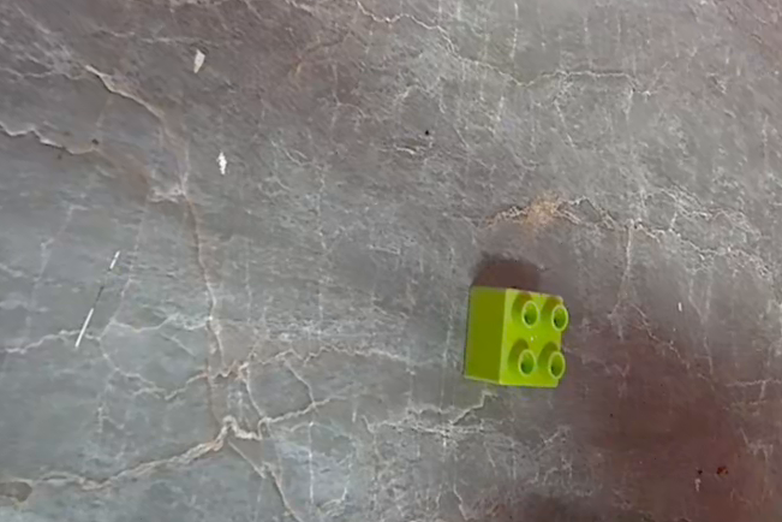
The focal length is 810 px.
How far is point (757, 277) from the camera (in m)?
0.443
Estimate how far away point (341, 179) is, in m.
0.270
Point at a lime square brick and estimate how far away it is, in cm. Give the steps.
Position in the image: (520, 322)
Edge pixels: (467, 334), (561, 341)
Size in the image = √((561 − 467)² + (341 − 334)²) = 94 px
True size ≈ 3.6 cm
Distance from the camera = focal length × true size / size in the image = 810 × 3.6 / 94 = 31.0 cm
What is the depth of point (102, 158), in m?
0.220
